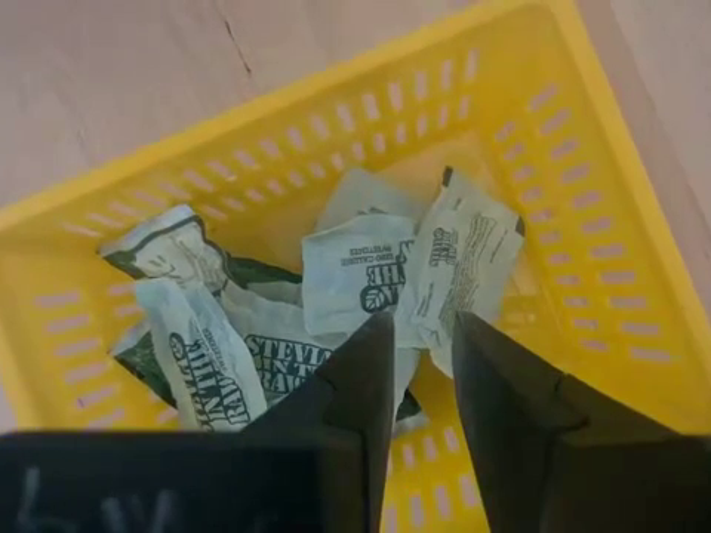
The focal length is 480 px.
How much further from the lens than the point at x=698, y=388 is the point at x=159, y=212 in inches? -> 1.2 inches
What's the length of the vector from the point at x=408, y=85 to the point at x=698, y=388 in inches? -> 3.8 inches
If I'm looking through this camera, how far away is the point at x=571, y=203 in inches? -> 4.9 inches
